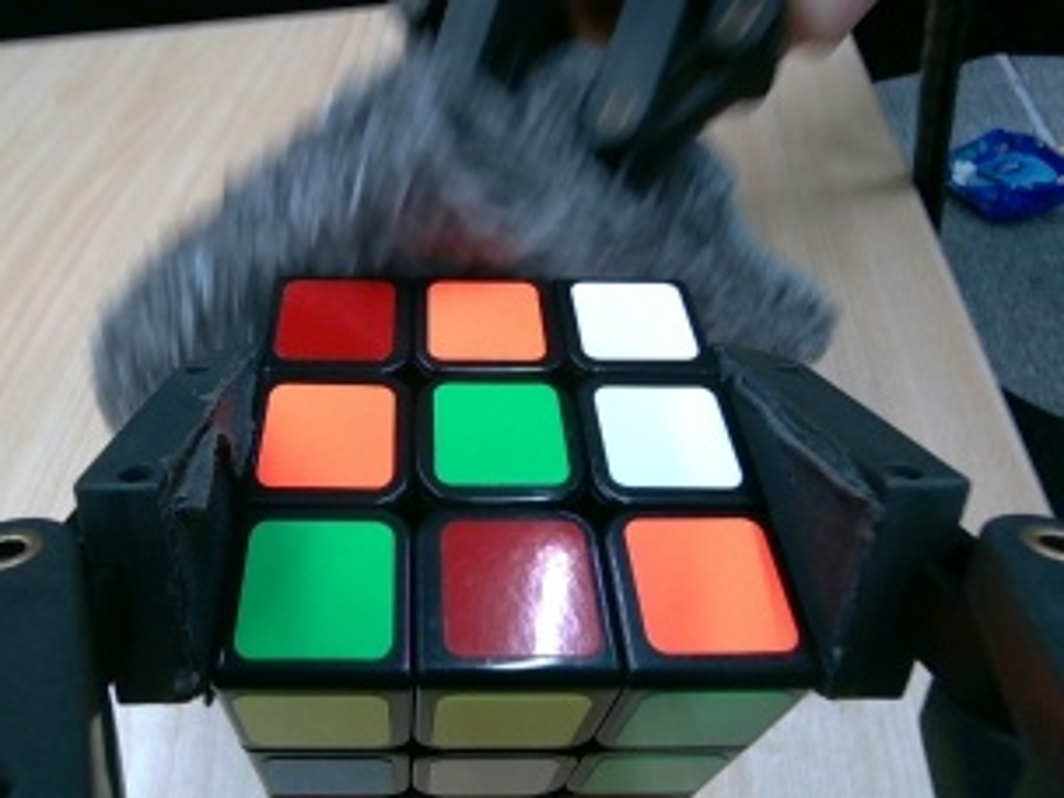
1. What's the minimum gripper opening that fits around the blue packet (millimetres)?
172mm or so.
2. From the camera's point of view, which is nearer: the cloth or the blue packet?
That would be the cloth.
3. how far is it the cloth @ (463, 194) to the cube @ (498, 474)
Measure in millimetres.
~52mm
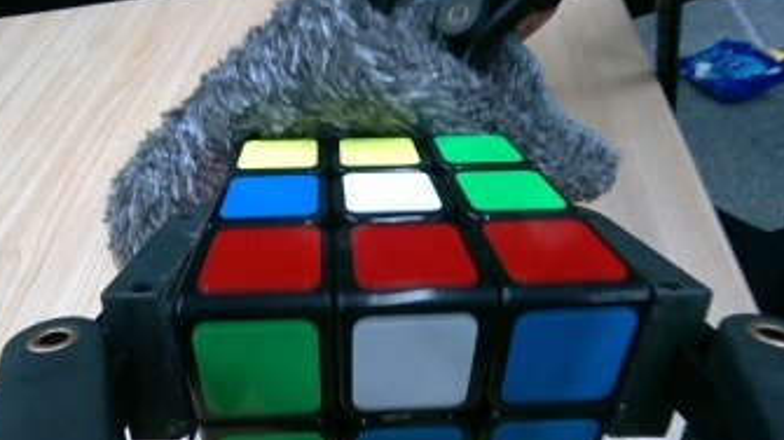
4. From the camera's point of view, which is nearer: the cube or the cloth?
That would be the cube.
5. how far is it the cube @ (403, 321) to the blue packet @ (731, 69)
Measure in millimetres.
~1497mm
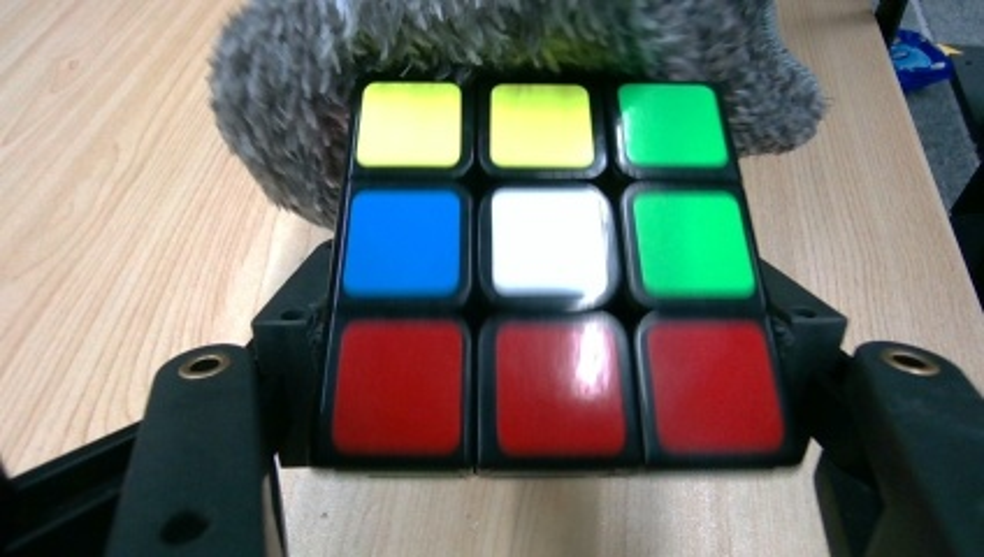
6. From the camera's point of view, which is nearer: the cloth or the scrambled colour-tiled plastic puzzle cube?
That would be the scrambled colour-tiled plastic puzzle cube.
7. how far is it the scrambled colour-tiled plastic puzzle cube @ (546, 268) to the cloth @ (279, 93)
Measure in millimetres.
~67mm
